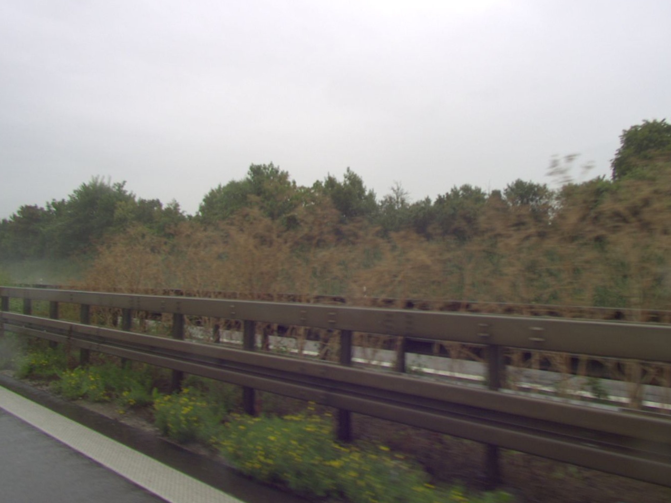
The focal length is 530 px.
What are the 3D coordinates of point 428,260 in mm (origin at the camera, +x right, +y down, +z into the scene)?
(919, 91, 5184)

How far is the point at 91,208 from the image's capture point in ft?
250

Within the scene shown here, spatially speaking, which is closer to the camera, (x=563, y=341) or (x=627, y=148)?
(x=563, y=341)

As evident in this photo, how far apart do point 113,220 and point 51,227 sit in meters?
16.4

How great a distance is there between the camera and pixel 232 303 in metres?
8.03

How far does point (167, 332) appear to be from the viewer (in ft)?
36.3

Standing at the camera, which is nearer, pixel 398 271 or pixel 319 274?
pixel 398 271

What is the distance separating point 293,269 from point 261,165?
15.1 m

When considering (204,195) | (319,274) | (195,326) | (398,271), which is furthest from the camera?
(204,195)

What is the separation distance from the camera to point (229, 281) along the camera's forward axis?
889 centimetres

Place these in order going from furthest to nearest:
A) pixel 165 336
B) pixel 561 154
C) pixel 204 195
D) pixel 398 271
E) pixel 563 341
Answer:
pixel 204 195 → pixel 165 336 → pixel 398 271 → pixel 561 154 → pixel 563 341

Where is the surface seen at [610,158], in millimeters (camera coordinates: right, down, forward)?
(16276, -5336, 30738)

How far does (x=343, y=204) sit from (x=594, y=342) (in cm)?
3922

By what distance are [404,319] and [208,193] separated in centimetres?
6207

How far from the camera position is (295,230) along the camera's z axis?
4416 cm

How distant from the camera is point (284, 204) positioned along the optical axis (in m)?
52.0

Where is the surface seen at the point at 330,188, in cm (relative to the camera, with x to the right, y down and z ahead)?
(-41, -525, 4512)

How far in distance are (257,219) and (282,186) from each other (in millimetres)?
3645

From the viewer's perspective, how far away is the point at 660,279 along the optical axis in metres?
3.85

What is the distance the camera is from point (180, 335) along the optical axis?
10.9m

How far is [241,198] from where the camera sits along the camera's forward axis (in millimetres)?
54386

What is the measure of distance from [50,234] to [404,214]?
64177 millimetres
